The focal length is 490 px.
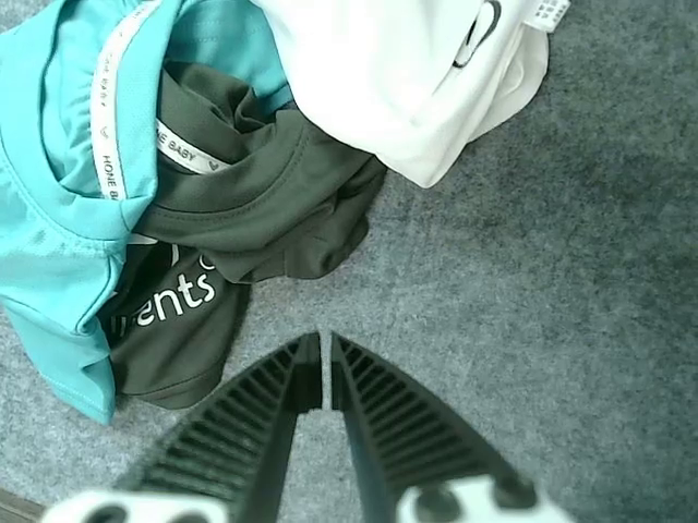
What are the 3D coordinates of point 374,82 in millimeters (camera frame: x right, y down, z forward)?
(11, -73, 199)

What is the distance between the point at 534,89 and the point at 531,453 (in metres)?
0.179

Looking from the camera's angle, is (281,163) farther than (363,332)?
No

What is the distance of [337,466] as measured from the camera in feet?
0.897

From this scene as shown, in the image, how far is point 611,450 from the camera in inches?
9.81

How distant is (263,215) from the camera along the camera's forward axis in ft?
0.753

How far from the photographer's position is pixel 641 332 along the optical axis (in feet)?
0.805

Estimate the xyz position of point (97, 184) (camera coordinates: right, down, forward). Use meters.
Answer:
(-0.108, -0.034, 0.213)

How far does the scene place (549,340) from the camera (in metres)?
0.252

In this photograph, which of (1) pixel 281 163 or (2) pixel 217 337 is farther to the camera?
(2) pixel 217 337

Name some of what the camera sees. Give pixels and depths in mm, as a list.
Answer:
- dark green shirt [251,201]: 231 mm
- white shirt [404,75]: 194 mm
- teal shirt [56,165]: 212 mm

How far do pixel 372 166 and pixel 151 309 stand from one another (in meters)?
0.130

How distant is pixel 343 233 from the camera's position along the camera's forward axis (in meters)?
0.245

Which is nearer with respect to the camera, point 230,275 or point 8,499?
point 230,275

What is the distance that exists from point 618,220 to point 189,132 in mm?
207

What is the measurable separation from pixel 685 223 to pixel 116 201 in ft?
0.862

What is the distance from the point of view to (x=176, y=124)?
0.211 metres

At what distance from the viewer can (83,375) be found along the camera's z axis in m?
0.248
